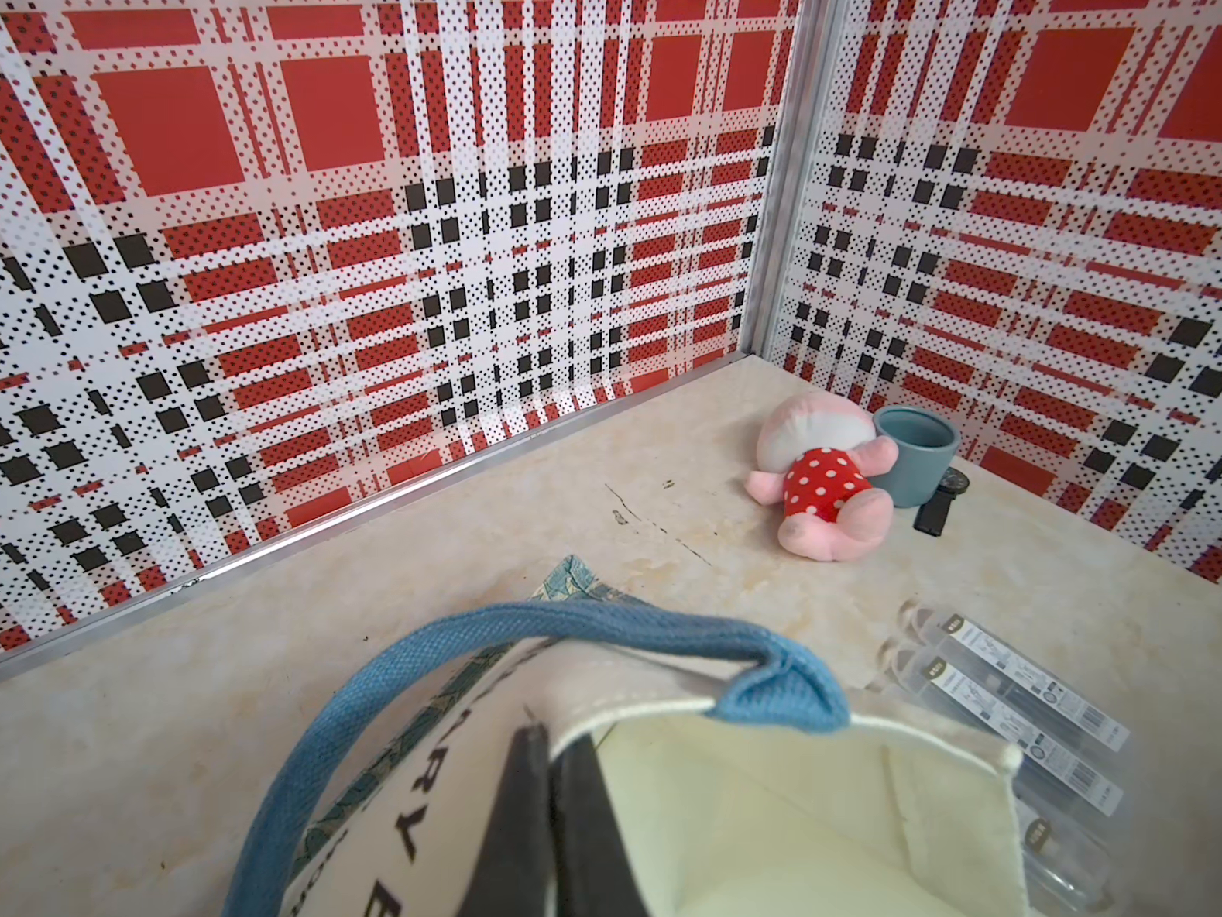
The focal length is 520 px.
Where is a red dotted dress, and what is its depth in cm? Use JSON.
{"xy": [826, 479], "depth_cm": 48.1}
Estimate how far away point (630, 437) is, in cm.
66.3
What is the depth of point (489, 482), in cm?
60.7
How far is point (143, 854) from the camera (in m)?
0.338
